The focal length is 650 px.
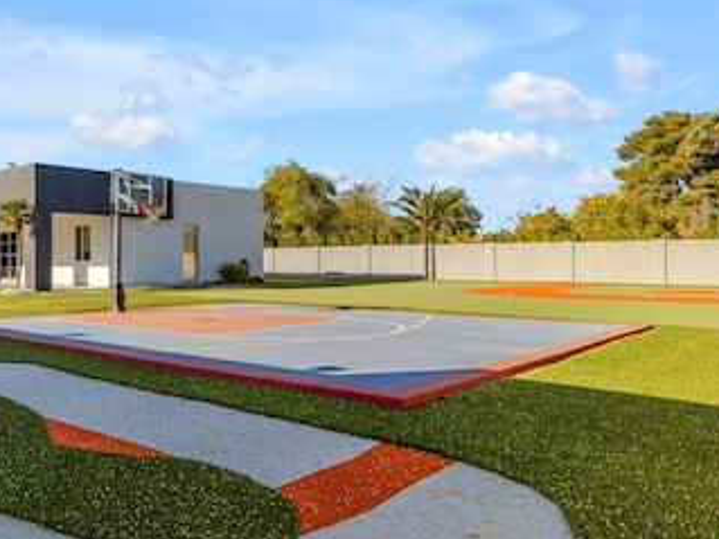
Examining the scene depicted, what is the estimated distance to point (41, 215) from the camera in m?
23.4

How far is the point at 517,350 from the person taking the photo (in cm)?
1024

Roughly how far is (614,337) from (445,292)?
1522cm

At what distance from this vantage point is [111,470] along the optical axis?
4356mm

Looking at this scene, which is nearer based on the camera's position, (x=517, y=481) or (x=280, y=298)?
(x=517, y=481)

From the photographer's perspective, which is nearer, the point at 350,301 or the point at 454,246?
the point at 350,301

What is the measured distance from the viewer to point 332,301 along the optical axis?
68.9 ft

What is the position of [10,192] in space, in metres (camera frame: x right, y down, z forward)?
(-13.98, -3.08, 24.13)

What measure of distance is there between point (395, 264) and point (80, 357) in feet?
108

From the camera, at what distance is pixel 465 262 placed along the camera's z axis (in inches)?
1555

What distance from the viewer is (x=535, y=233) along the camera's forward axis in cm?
4479

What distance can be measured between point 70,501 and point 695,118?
2064 inches

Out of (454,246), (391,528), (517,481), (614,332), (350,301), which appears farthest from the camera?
(454,246)

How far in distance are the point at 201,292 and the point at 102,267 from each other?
17.4ft

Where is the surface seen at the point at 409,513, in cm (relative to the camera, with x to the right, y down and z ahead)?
(28, 150, 414)

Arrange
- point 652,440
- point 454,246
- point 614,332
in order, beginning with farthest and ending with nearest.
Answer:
point 454,246
point 614,332
point 652,440

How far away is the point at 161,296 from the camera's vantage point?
21407mm

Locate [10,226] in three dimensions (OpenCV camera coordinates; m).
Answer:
(-13.73, -1.69, 23.69)

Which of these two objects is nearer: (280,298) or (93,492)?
(93,492)

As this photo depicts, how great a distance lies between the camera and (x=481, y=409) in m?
6.56

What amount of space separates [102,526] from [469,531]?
2.09 m

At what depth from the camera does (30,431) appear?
5.20 metres

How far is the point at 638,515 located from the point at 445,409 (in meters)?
2.45
